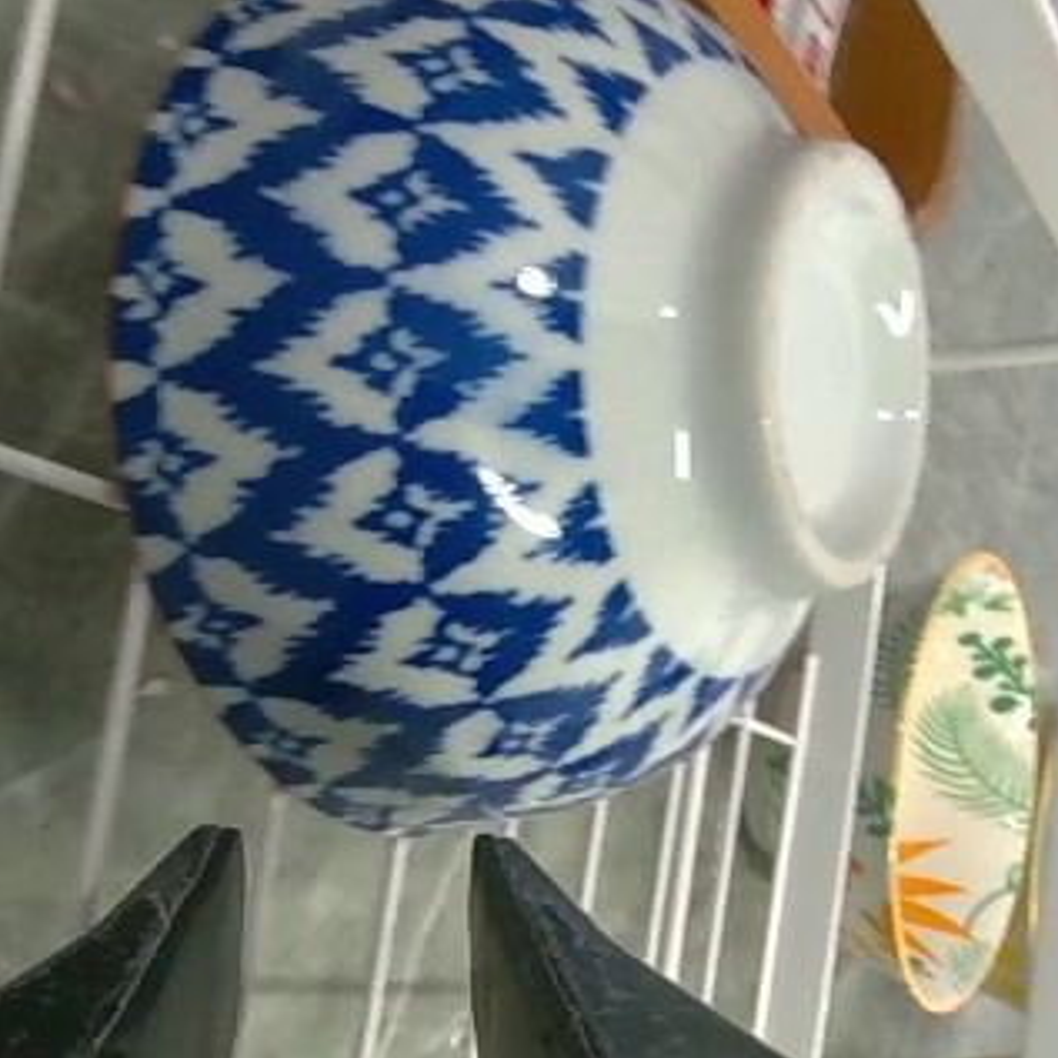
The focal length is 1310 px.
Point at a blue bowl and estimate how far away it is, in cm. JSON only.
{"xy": [472, 575], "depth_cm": 13.1}
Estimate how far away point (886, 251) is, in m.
0.149
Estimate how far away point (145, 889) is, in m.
0.120
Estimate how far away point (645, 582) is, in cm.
13.6
